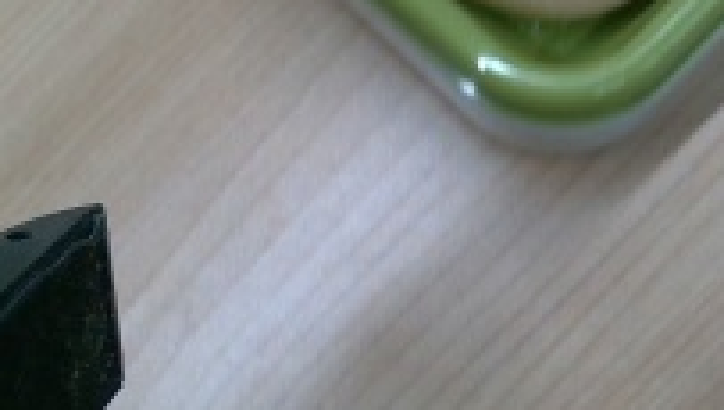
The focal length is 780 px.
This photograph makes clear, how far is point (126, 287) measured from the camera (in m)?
0.169

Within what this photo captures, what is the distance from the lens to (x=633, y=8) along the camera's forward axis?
0.135 metres

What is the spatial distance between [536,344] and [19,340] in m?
0.100

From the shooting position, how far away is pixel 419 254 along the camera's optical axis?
15.6 cm

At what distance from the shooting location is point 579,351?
146 millimetres

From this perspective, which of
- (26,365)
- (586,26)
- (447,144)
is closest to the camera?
(26,365)

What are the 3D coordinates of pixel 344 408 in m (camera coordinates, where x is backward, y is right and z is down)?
(-0.154, -0.003, 0.041)

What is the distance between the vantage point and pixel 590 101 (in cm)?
11.9

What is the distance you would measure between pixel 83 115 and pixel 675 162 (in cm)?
12.7

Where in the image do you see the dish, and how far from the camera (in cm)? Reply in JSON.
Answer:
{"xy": [558, 69], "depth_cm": 12.1}

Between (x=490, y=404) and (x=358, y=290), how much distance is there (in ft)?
0.113

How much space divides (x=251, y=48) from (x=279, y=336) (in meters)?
0.063

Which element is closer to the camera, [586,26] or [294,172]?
[586,26]

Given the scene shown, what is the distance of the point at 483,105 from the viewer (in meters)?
0.127

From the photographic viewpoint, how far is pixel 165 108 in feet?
0.568

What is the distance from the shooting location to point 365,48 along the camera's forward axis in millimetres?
165

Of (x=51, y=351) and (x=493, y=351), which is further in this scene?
(x=493, y=351)

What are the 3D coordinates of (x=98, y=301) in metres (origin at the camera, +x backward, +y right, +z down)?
(-0.092, -0.031, 0.011)
